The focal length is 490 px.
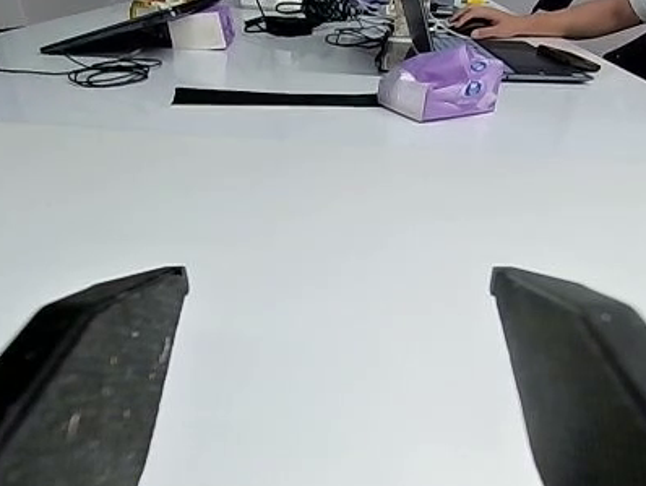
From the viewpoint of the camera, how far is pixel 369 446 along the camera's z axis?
19.9 cm

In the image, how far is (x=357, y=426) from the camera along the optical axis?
20.7cm

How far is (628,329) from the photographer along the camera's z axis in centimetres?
6.3

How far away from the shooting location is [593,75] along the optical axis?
864 millimetres

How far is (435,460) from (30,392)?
0.170 metres

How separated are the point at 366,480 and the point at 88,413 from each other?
14.4 centimetres

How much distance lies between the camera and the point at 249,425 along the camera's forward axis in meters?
0.207

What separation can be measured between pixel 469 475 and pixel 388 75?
491 millimetres

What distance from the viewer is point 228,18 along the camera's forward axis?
874 mm

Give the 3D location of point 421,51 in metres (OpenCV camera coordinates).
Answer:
(0.134, -0.260, 0.665)

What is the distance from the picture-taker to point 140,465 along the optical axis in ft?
0.268

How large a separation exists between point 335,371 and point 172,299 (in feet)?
0.493

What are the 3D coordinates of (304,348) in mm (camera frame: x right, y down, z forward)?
(-9, 53, 246)

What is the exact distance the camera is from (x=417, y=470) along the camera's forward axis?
0.190 meters

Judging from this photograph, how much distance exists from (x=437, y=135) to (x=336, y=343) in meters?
0.345

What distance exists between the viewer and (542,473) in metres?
0.074

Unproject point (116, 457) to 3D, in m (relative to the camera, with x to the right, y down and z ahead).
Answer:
(-0.030, 0.031, 0.074)

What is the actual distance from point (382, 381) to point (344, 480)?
0.053m
